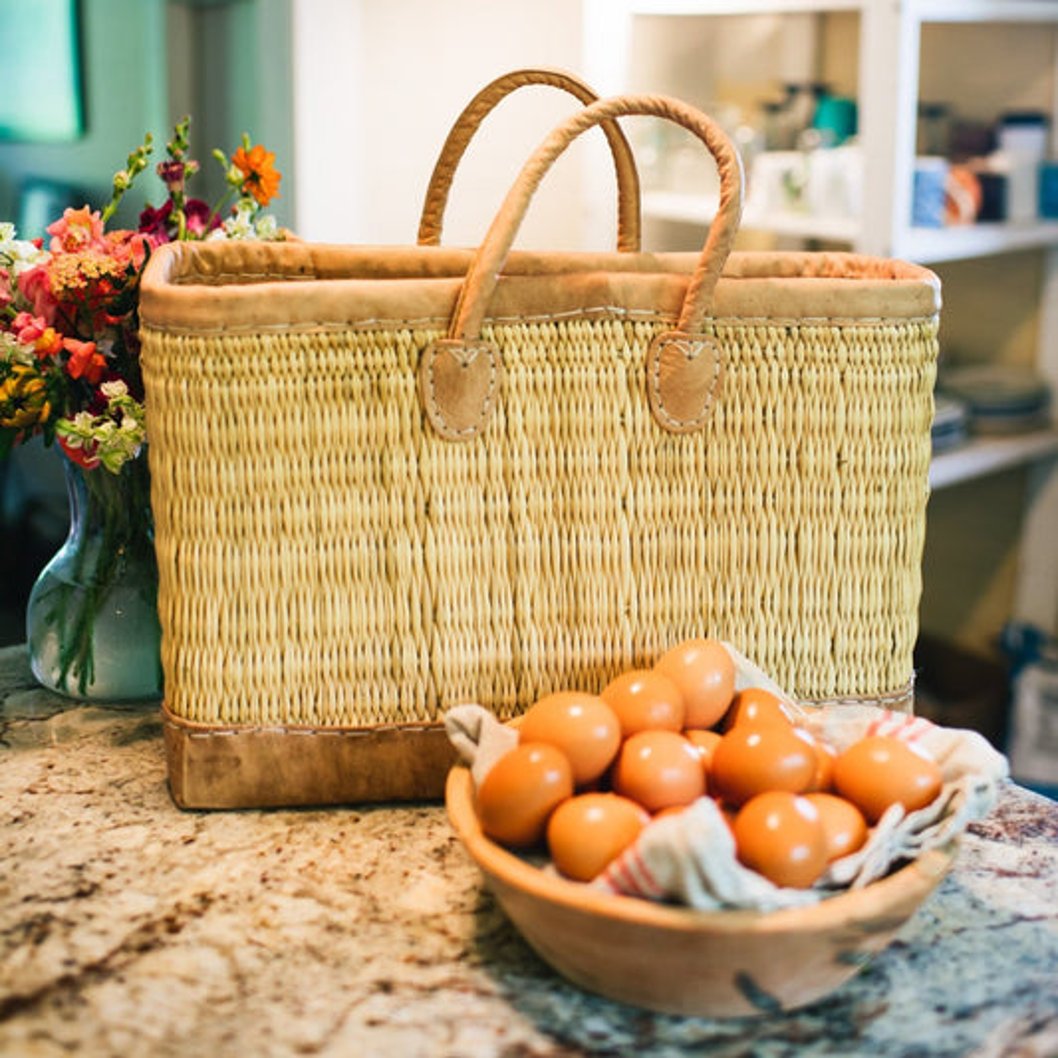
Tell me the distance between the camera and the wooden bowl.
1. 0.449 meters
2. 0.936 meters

2.

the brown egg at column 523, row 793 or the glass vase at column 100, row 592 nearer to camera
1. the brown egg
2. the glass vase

1.

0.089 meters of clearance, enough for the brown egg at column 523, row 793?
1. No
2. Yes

2.

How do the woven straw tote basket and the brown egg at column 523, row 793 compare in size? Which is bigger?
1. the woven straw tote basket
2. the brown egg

1.

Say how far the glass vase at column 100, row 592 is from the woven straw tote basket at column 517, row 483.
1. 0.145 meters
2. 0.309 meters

2.

